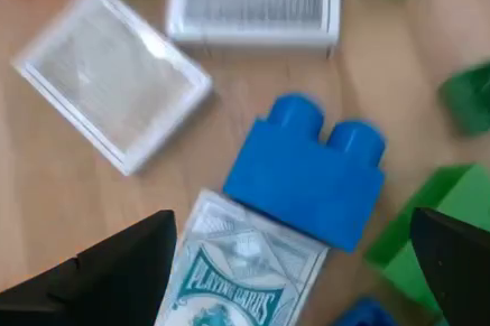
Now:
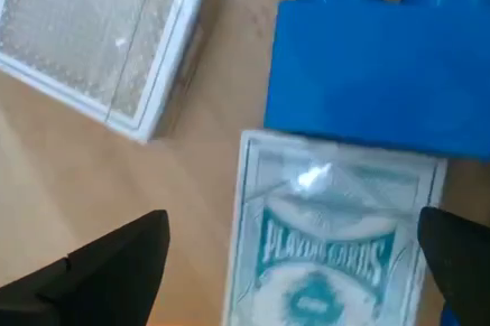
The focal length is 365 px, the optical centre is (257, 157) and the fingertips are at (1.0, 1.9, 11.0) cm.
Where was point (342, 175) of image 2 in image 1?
[260, 240]
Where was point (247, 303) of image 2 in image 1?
[163, 317]
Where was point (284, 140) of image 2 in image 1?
[228, 204]
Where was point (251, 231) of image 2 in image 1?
[185, 262]
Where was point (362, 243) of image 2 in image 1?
[260, 292]
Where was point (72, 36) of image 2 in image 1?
[101, 83]
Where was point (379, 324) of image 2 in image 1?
out of view
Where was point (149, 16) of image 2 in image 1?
[164, 91]
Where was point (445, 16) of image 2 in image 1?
[346, 162]
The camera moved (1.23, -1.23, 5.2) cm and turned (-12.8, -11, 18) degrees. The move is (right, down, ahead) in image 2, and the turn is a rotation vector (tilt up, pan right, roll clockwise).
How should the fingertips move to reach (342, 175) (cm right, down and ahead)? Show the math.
Match in image 1: (260, 240)
Lens distortion: small
With the camera's turn undone = (260, 240) rotated by (12.8, 11, -18) degrees = (342, 143)
Parallax in y = 143 - 175 = -32 px
Pixels from centre = 143 - 157 = -14 px
Depth = (focal length * move down - pixels from centre * move ahead) / parallax = (365 * (-1.23) - (-14) * 5.2) / (-32) = (-448.95 - (-72.8)) / (-32) = -376.15 / (-32) = 11.8 cm
Right of the camera = (x - centre x) * depth / focal length = (342 - 257) * 11.8 / 365 = 2.7 cm
Down from the camera = (y - centre y) * depth / focal length = (175 - 157) * 11.8 / 365 = 0.6 cm
From the fingertips = (right, down, depth) - fingertips = (2.7, 0.6, 11.8) - (1.0, 1.9, 11.0) = (1.7, -1.3, 0.8) cm
If I closed now, would that point be between the fingertips? maybe
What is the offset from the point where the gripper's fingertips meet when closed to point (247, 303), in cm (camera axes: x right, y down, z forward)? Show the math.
Match in image 1: (163, 317)
Lens distortion: small
With the camera's turn undone = (163, 317) rotated by (12.8, 11, -18) degrees = (275, 235)
Parallax in y = 235 - 303 = -68 px
Pixels from centre = 235 - 157 = 78 px
Depth = (focal length * move down - pixels from centre * move ahead) / parallax = (365 * (-1.23) - 78 * 5.2) / (-68) = (-448.95 - 405.6) / (-68) = -854.55 / (-68) = 12.6 cm
Right of the camera = (x - centre x) * depth / focal length = (247 - 257) * 12.6 / 365 = -0.3 cm
Down from the camera = (y - centre y) * depth / focal length = (303 - 157) * 12.6 / 365 = 5.0 cm
From the fingertips = (right, down, depth) - fingertips = (-0.3, 5.0, 12.6) - (1.0, 1.9, 11.0) = (-1.3, 3.1, 1.6) cm
If I closed now, would that point be between the fingertips? no
